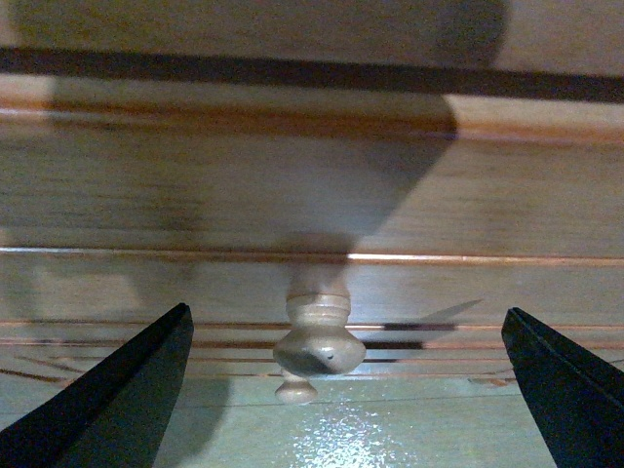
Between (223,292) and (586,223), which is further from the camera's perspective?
(223,292)

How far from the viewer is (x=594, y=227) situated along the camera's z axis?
2.86 inches

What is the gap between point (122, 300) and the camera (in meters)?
0.106

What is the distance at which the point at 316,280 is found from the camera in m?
0.094

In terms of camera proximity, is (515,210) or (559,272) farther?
(559,272)

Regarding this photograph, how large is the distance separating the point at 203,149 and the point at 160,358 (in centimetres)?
4.9

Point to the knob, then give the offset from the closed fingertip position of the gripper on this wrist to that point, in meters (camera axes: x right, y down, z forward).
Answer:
(320, 338), offset (-0.007, 0.003, -0.008)

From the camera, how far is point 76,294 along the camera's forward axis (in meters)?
0.102

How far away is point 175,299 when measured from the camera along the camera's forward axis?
10.5 cm

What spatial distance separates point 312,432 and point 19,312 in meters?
0.316

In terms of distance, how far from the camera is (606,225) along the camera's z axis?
0.072m

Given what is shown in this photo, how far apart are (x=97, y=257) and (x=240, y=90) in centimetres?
5.7

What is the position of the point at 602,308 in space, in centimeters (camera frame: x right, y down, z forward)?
(8.8, 2.1, 11.7)

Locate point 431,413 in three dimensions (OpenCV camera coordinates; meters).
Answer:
(0.119, 0.174, 0.385)

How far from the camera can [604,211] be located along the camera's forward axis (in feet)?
0.218

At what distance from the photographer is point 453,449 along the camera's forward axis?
0.372m

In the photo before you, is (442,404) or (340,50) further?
(442,404)

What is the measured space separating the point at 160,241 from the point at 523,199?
66 millimetres
